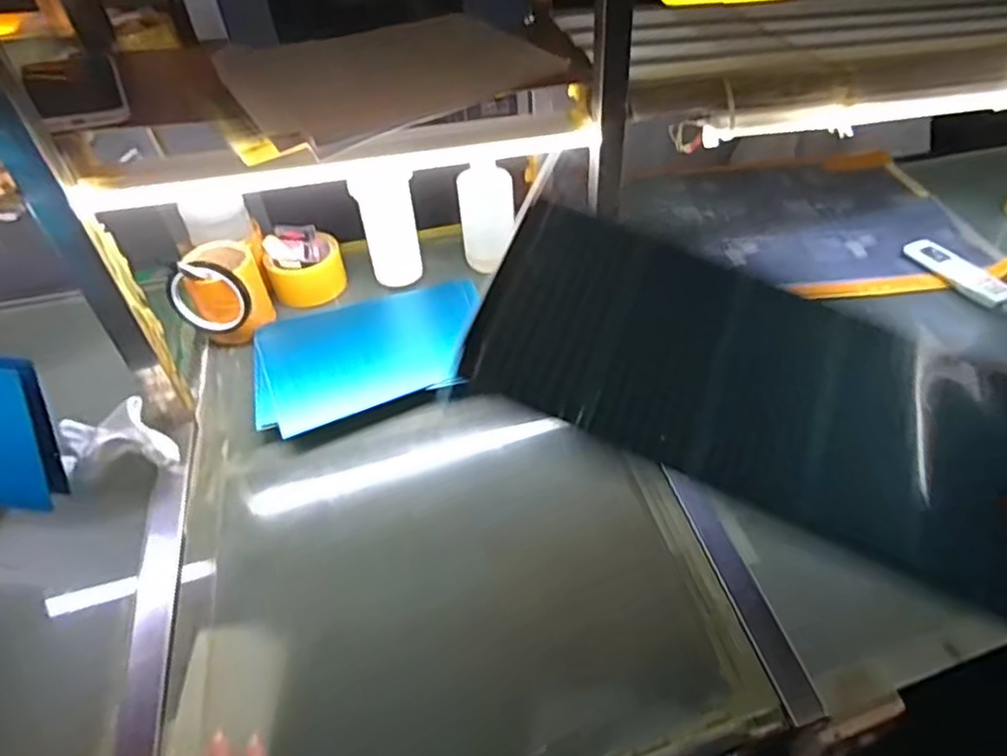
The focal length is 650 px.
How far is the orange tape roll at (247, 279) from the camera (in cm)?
81.9
